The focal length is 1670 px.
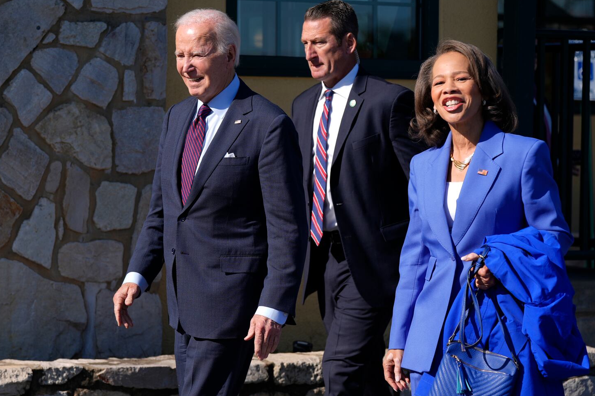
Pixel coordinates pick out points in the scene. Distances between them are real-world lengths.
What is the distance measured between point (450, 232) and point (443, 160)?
36cm

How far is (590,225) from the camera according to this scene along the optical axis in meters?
12.2

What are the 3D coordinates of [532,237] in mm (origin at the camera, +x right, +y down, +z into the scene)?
(743, 124, 5270)

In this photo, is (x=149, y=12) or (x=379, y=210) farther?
(x=149, y=12)

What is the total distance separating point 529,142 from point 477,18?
18.1 ft

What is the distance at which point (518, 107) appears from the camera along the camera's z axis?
35.0ft

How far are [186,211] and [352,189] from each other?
158cm

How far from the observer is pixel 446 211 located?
18.9ft

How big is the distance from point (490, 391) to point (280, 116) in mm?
1595

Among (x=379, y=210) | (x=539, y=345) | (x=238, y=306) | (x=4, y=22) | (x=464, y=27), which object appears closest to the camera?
(x=539, y=345)

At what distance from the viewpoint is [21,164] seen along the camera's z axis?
366 inches

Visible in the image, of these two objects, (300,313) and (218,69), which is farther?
(300,313)

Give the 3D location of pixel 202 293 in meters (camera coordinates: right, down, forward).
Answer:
(-0.35, 0.35, 6.17)

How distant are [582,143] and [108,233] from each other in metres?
3.57

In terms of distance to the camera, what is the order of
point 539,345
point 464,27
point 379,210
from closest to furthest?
1. point 539,345
2. point 379,210
3. point 464,27

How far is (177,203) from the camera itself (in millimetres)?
6319

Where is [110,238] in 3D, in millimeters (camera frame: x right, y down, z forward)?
(-1068, 233, 9575)

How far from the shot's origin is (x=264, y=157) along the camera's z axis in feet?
20.0

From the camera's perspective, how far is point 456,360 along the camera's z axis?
5.21 meters

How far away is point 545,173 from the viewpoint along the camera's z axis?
18.0 ft

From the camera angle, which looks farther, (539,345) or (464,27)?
(464,27)

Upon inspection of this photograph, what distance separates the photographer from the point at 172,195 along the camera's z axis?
6.40 meters

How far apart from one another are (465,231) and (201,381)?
3.70ft
